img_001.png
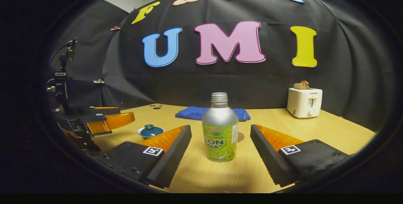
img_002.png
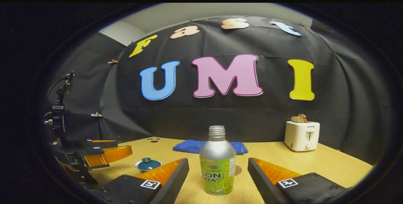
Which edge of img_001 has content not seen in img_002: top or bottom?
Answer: Bottom
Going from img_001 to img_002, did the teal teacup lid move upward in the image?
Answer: No
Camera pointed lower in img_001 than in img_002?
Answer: Yes
